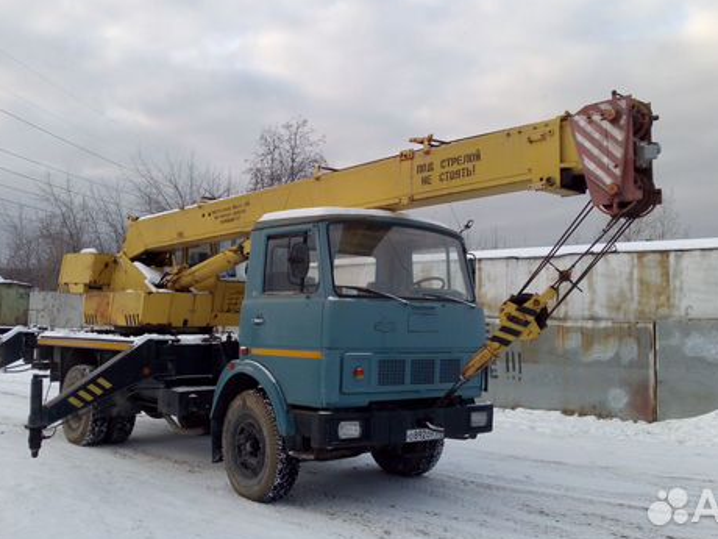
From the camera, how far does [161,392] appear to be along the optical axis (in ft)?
27.5

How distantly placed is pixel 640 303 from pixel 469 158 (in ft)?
23.5

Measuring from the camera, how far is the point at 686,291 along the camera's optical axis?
12391 millimetres

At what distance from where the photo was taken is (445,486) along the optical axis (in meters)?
7.71

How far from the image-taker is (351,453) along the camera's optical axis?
280 inches

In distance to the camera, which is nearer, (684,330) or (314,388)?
(314,388)

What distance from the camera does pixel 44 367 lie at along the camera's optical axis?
10.4 m

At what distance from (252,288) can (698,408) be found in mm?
7808

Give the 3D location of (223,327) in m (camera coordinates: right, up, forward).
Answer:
(-1.78, -0.76, 9.68)

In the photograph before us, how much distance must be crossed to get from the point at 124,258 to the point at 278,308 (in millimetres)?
4436

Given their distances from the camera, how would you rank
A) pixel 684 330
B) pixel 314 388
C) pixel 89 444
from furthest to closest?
1. pixel 684 330
2. pixel 89 444
3. pixel 314 388

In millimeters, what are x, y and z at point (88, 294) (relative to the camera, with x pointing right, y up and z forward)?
(-3873, -358, 10369)

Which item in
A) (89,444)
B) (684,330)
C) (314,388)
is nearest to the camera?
(314,388)

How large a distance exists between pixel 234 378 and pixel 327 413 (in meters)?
1.42

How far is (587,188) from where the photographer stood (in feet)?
21.1

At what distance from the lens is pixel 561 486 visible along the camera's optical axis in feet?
25.5

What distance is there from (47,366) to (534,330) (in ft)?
22.7

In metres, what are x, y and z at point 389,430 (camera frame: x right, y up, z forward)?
(0.26, -1.38, 6.38)

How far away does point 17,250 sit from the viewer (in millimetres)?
53292

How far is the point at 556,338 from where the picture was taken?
13316 millimetres

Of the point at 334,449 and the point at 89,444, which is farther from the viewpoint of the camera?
the point at 89,444

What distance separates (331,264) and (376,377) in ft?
3.48

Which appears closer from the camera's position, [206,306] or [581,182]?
[581,182]
